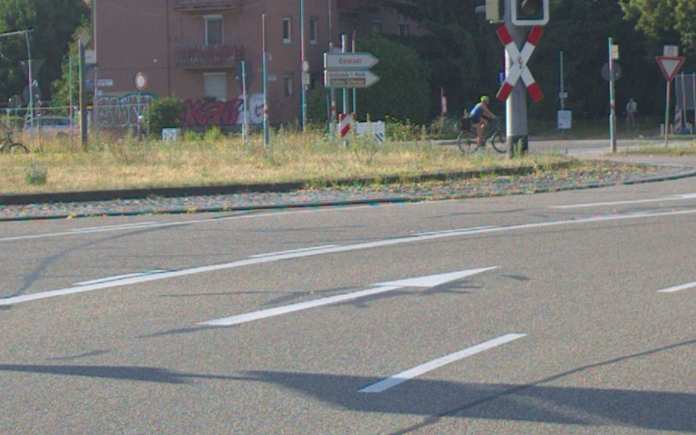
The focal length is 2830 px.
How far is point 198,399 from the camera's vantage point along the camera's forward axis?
13729 mm

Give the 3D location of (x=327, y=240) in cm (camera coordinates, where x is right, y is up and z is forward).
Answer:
(-18, -21, 2564)

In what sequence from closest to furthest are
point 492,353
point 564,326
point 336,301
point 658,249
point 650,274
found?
point 492,353 → point 564,326 → point 336,301 → point 650,274 → point 658,249

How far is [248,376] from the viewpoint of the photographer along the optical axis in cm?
1480

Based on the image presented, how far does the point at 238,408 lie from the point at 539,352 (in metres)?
3.06

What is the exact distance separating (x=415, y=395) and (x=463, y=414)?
0.94 m

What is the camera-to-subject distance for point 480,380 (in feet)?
47.6

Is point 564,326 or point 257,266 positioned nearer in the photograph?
point 564,326

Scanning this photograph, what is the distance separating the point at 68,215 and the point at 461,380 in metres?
15.2

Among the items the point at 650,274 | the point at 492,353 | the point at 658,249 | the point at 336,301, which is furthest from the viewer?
the point at 658,249

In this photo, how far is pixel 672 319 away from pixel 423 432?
18.1 ft

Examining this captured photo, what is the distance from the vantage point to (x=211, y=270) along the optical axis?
22340 millimetres

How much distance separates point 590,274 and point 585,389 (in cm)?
717

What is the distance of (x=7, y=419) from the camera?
12978 mm

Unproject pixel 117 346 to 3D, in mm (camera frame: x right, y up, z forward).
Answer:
(-1332, -740, 16421)

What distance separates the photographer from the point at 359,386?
47.0 feet

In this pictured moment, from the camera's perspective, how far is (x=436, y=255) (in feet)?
77.9

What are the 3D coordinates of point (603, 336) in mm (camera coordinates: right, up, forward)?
(1508, -694, 16795)

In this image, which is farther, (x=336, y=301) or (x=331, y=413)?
(x=336, y=301)

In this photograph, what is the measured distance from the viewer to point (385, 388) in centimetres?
1414

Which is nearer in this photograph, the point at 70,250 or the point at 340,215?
the point at 70,250

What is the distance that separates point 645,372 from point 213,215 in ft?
50.1

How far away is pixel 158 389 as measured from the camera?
14171 millimetres
